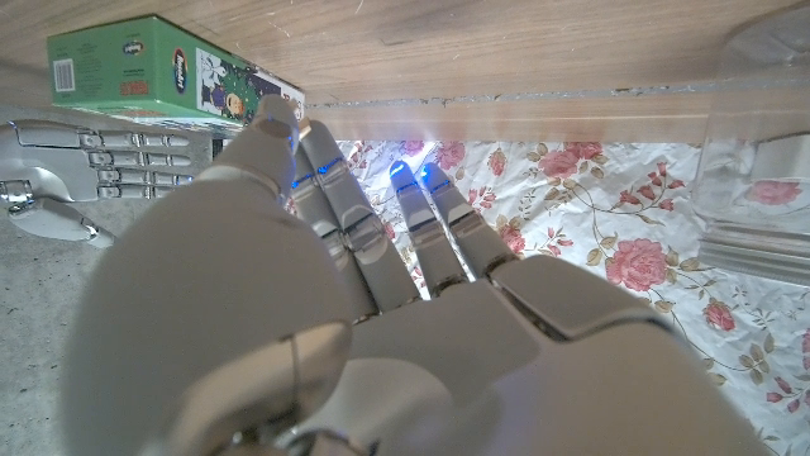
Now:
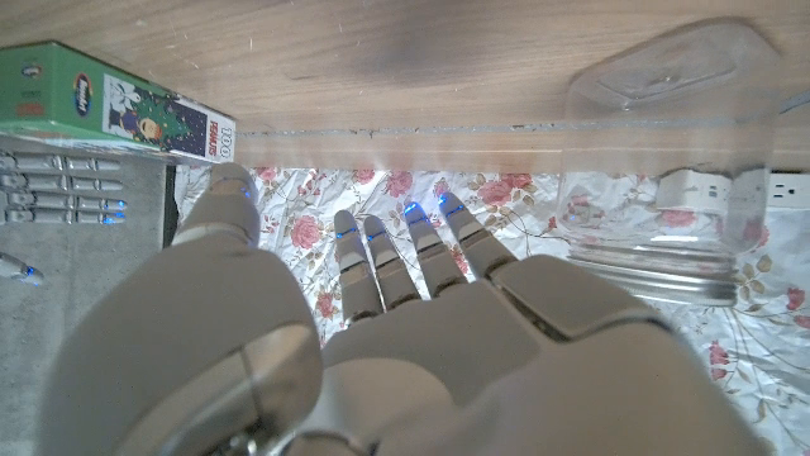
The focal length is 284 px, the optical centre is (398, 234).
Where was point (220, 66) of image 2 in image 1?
[314, 33]
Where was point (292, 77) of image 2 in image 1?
[387, 43]
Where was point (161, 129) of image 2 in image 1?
[243, 104]
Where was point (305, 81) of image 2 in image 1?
[399, 47]
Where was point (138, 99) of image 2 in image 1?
[224, 73]
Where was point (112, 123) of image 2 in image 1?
[204, 100]
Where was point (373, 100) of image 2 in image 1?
[465, 65]
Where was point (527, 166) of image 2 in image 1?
[596, 134]
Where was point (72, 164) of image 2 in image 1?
[148, 140]
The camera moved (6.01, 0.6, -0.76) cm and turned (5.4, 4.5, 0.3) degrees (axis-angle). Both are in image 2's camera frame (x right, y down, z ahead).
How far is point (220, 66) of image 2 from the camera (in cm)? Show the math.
Match in image 1: (314, 33)
Lens distortion: small, but non-square pixels can throw off triangulation
Estimated depth ≈ 22.2 cm
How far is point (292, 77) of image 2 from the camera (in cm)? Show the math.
Match in image 1: (387, 43)
Lens distortion: small, but non-square pixels can throw off triangulation
Estimated depth ≈ 23.2 cm
